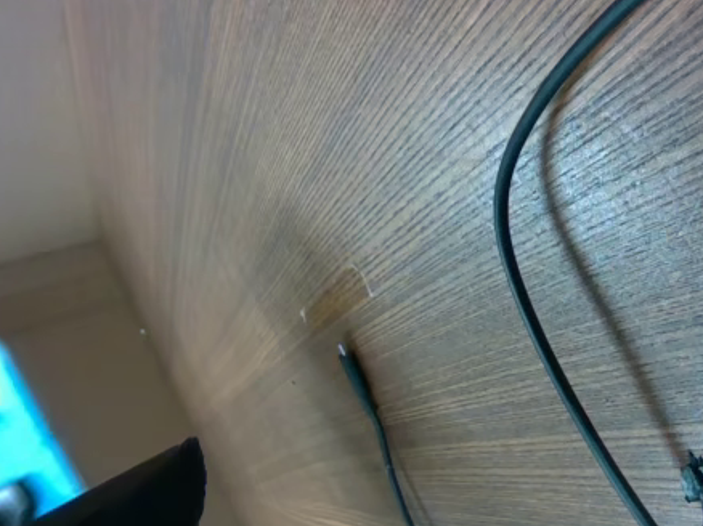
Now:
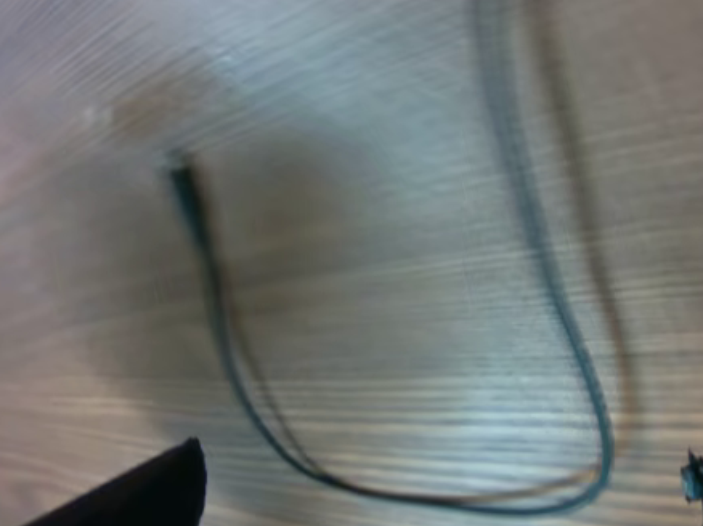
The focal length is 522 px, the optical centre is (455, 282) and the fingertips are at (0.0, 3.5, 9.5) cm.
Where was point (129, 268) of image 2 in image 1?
[337, 424]
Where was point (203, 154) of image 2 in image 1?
[361, 342]
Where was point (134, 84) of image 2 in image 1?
[322, 294]
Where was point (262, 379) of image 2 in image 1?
out of view
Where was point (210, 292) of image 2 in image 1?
[383, 447]
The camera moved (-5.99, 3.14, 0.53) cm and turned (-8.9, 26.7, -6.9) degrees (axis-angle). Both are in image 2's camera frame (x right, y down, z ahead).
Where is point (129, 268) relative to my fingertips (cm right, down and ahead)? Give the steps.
In image 1: (337, 424)
Lens distortion: small
With the camera's turn undone = (337, 424) rotated by (8.9, -26.7, 6.9) degrees = (19, 329)
Shift in x = 19 - 129 = -110 px
Pixels from centre = 19 - 455 = -436 px
Depth = (focal length * move right - pixels from centre * move ahead) / shift = (522 * (-5.99) - (-436) * 0.53) / (-110) = (-3126.78 - (-231.08)) / (-110) = -2895.7 / (-110) = 26.3 cm
Right of the camera: about -16.6 cm
Down from the camera: about -0.7 cm
From the fingertips = (right, down, depth) - fingertips = (-16.6, -0.7, 26.3) - (0.0, 3.5, 9.5) = (-16.6, -4.2, 16.8) cm
Between the fingers? no
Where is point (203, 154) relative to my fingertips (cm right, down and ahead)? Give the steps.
In image 1: (361, 342)
Lens distortion: small
With the camera's turn undone = (361, 342) rotated by (8.9, -26.7, 6.9) degrees = (61, 232)
Shift in x = 61 - 203 = -142 px
Pixels from centre = 61 - 455 = -394 px
Depth = (focal length * move right - pixels from centre * move ahead) / shift = (522 * (-5.99) - (-394) * 0.53) / (-142) = (-3126.78 - (-208.82)) / (-142) = -2917.96 / (-142) = 20.5 cm
Right of the camera: about -10.1 cm
Down from the camera: about -5.1 cm
From the fingertips = (right, down, depth) - fingertips = (-10.1, -5.1, 20.5) - (0.0, 3.5, 9.5) = (-10.1, -8.6, 11.0) cm
Between the fingers? no
